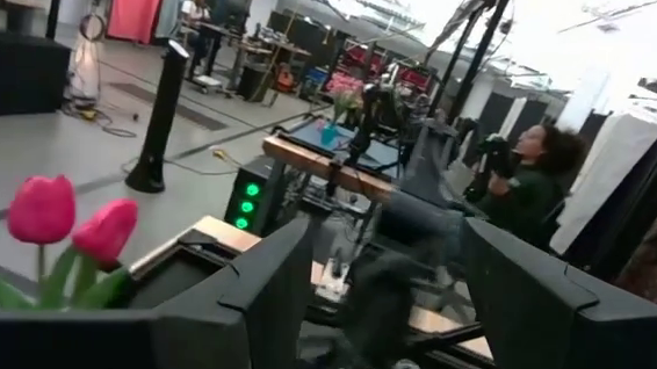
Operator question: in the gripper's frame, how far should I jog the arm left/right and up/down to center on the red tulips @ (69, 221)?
left: 215 mm, then down: 68 mm
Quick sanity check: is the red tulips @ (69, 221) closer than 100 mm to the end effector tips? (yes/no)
no
